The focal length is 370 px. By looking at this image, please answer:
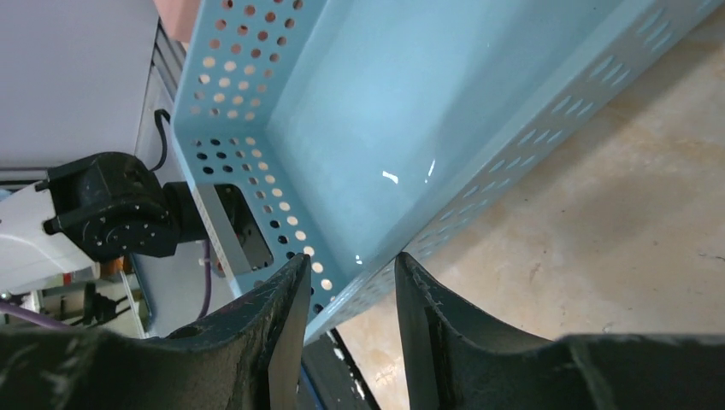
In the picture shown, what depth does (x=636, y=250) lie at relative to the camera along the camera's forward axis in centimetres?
15.5

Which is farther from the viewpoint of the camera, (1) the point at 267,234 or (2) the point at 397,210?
(1) the point at 267,234

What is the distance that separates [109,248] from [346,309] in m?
0.226

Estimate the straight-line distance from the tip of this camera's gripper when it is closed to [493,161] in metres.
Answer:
0.065

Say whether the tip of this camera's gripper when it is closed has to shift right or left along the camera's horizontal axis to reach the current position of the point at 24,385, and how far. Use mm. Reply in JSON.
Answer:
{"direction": "left", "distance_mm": 25}

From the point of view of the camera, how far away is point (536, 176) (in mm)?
181

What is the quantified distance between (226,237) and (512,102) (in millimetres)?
197

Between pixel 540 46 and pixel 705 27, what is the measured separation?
2.27 inches

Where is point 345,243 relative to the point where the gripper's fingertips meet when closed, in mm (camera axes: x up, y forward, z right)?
(-7, 137, -9)

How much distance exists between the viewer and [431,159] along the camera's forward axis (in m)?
0.223

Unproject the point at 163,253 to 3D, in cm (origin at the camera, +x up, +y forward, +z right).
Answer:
(-4.2, 33.7, -18.3)

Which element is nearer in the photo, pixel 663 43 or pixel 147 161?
pixel 663 43

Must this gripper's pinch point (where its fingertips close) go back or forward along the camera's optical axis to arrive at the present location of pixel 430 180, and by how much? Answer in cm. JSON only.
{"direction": "forward", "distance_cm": 7.7}

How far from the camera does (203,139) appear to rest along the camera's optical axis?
0.983 ft

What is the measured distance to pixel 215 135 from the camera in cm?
31.0

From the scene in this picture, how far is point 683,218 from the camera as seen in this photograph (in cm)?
14.3

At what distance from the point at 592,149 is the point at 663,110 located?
0.028 m

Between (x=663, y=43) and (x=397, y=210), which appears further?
(x=397, y=210)

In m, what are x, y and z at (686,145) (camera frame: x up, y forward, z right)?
(0.024, 0.140, 0.125)

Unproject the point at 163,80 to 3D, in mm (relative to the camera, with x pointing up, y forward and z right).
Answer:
(179, 517, -281)

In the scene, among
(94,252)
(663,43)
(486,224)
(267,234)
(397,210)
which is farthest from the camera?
(94,252)

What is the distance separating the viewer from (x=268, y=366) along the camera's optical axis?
74 mm

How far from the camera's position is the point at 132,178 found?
0.305 metres

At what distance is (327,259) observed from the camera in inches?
11.22

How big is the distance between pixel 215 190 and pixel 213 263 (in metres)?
0.210

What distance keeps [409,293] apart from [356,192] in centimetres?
17.3

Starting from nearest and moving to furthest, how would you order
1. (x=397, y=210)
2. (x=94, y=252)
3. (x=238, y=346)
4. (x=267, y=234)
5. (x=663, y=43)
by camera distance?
(x=238, y=346) → (x=663, y=43) → (x=397, y=210) → (x=267, y=234) → (x=94, y=252)
